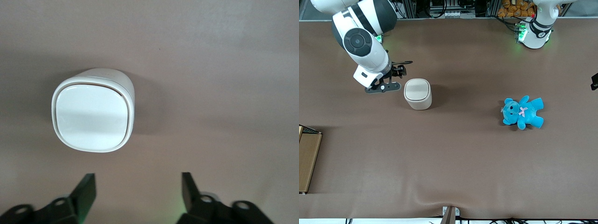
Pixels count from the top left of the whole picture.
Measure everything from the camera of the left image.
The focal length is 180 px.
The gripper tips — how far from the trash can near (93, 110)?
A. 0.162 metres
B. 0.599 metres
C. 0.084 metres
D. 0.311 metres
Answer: A.
